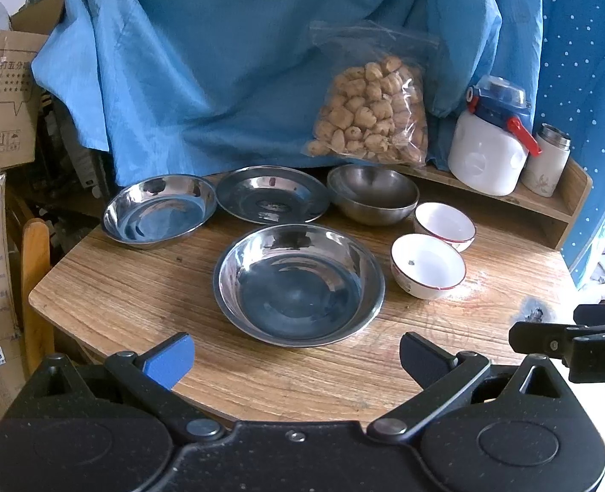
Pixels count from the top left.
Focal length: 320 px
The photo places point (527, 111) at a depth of 31.9 cm.
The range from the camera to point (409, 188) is 42.3 cm.
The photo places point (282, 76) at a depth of 47.0 cm.
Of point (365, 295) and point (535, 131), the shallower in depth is point (365, 295).
